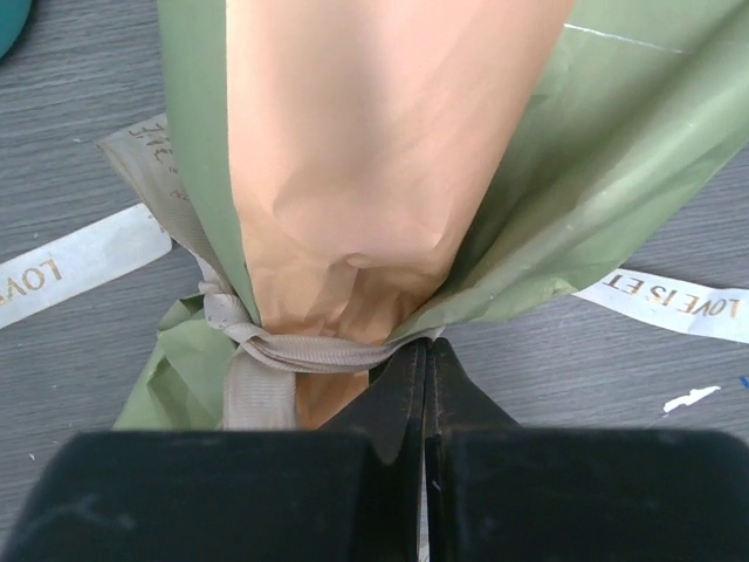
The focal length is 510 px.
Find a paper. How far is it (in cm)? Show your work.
Position in the image: (117, 245)
Opposite edges: (37, 248), (60, 301)
Size in the image = √((60 - 37)² + (301 - 248)²) = 58 px
Actual size ≈ 2.4 cm
Distance = focal length · actual size / size in the image = 510 · 2.4 / 58 = 21.1 cm
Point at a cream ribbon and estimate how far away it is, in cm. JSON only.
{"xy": [273, 356], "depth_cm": 12.2}
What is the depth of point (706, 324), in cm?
23.6
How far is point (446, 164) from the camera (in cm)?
10.3
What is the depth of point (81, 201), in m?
0.215
